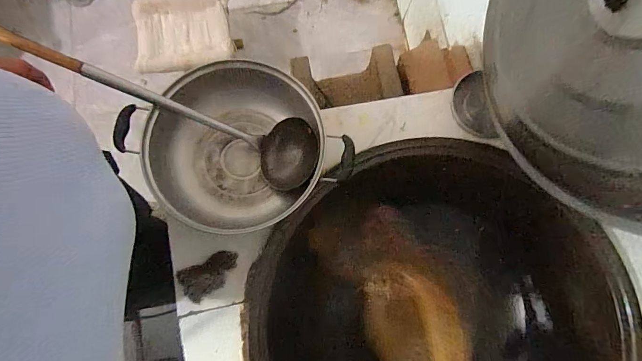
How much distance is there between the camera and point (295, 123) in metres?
0.571

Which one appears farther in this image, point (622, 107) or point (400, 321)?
point (400, 321)

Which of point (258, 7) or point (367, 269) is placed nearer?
point (367, 269)

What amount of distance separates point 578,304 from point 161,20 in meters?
1.342

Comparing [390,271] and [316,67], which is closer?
[390,271]

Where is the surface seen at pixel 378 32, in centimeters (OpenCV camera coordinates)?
(22.9, -58.8, 144.1)

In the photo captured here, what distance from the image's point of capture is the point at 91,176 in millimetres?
321

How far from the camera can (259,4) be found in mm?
1441

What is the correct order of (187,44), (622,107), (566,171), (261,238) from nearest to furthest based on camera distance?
(622,107)
(566,171)
(261,238)
(187,44)

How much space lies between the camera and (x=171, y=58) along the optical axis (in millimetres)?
1136

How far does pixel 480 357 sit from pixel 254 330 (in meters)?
0.382

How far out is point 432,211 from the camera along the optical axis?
656 mm

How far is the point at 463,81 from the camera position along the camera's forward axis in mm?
629

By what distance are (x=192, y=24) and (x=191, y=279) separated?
0.953 m

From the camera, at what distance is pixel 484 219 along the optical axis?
24.95 inches

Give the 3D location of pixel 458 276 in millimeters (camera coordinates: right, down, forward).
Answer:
(250, 175, 652)

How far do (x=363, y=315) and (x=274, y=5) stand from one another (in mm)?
1256

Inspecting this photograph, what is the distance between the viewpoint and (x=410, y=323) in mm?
674

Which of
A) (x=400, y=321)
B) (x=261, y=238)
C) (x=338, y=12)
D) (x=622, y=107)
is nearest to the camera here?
(x=622, y=107)

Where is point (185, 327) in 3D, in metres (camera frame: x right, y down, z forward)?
(-0.208, 0.224, 0.536)

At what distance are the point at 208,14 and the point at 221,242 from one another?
2.975 ft

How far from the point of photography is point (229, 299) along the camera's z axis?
548mm

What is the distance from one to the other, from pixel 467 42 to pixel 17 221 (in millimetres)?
1093
